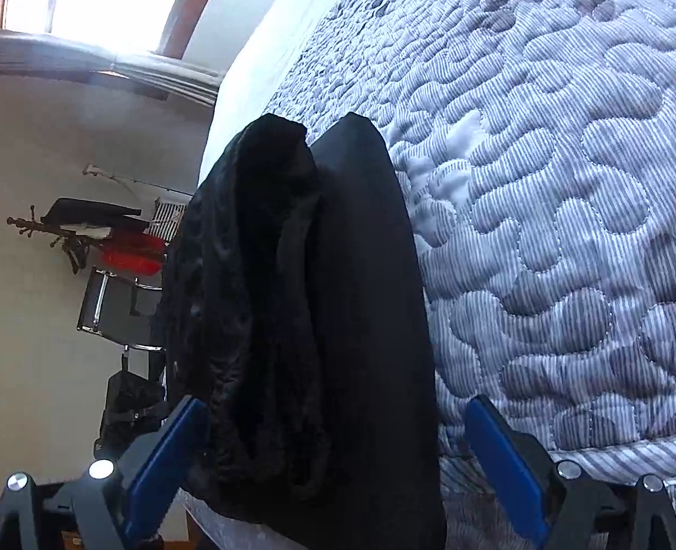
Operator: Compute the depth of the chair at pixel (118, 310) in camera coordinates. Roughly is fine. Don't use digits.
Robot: seventy-one inches
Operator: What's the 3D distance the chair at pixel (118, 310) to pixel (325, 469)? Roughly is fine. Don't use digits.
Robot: eighty-five inches
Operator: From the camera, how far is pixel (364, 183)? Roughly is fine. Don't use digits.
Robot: six inches
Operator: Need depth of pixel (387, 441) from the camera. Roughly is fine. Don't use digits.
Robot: four inches
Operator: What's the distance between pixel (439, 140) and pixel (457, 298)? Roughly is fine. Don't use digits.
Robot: three inches
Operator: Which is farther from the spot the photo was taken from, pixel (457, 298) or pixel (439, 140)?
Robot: pixel (439, 140)
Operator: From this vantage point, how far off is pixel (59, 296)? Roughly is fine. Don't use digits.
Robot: seventy-five inches
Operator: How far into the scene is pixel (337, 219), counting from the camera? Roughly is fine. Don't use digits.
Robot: six inches
